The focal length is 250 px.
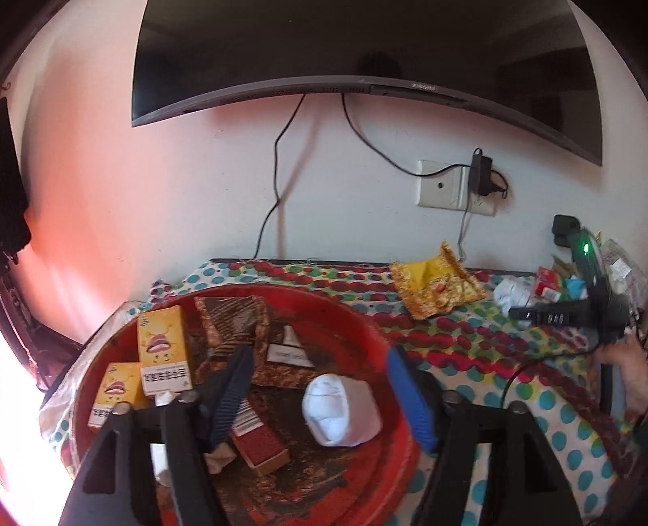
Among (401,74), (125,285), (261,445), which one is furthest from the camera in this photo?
(125,285)

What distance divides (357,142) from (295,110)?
122mm

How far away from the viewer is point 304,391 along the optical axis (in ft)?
0.730

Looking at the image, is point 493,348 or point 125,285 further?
point 125,285

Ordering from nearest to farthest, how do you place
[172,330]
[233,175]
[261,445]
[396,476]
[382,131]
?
1. [396,476]
2. [261,445]
3. [172,330]
4. [382,131]
5. [233,175]

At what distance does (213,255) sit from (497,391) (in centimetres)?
55.5

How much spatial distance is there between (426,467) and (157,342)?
10.41 inches

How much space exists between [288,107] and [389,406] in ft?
1.516

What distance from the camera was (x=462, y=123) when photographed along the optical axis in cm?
33.3

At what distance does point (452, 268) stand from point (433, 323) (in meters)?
0.092

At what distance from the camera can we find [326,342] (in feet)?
0.927

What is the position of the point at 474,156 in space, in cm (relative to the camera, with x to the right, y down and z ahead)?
(27.9, -22.2, 34.6)

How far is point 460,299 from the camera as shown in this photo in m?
0.319

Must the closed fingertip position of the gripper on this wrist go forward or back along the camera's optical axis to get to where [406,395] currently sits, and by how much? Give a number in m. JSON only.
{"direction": "back", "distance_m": 0.042}

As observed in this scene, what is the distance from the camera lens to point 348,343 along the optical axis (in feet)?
0.919

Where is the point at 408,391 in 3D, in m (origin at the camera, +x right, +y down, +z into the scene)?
(0.035, 0.045, 0.087)

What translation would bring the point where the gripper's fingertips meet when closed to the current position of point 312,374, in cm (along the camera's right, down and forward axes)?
(-0.7, 5.4, 9.0)

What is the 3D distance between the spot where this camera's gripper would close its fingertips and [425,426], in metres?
0.074

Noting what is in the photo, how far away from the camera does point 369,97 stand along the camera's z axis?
1.103 ft

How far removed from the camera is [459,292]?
0.321 metres

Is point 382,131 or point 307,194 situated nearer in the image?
point 382,131

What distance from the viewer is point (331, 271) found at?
0.440 meters

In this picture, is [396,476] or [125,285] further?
[125,285]

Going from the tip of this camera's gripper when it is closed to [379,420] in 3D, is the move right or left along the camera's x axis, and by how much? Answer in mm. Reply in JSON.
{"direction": "right", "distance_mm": 48}

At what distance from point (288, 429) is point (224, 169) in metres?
0.442

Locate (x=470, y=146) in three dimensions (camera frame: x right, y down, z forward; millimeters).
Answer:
(279, -247, 351)

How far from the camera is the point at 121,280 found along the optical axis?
573 mm
